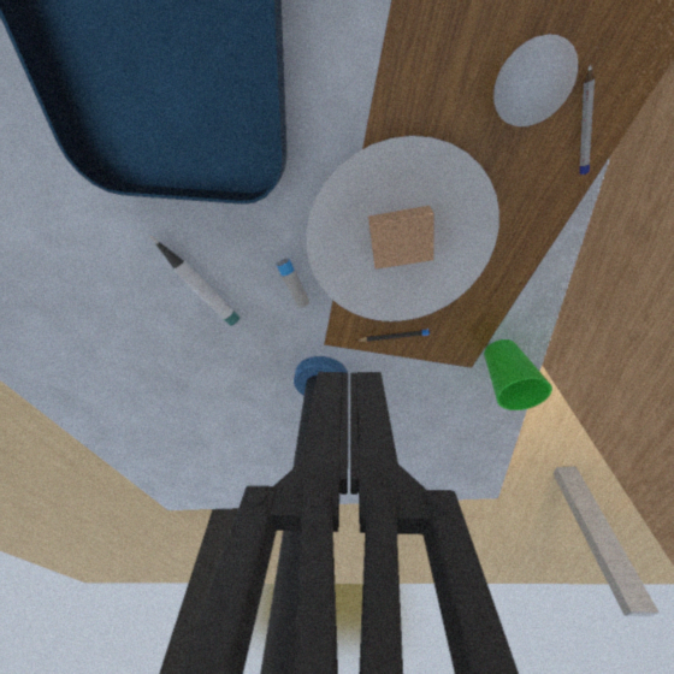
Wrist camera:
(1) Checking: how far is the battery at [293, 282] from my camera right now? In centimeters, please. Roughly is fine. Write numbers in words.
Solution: thirty-nine centimetres
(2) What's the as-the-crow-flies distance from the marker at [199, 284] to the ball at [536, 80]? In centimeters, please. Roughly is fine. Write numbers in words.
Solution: thirty-nine centimetres
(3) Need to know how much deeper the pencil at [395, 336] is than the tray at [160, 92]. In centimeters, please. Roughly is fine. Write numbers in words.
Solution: seventeen centimetres
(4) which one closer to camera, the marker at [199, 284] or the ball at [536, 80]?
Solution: the ball
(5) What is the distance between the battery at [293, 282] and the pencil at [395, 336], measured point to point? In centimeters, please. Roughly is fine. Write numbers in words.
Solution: seventeen centimetres
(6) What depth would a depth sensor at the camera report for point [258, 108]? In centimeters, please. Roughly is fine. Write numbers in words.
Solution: twenty-nine centimetres
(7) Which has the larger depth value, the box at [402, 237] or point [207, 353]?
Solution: point [207, 353]
